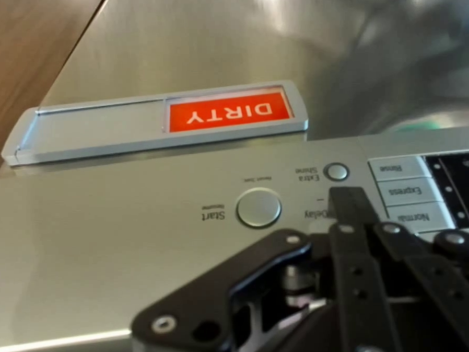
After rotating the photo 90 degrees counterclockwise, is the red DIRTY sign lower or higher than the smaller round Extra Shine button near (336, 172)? lower
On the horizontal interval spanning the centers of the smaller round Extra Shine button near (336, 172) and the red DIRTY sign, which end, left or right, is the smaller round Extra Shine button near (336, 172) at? right
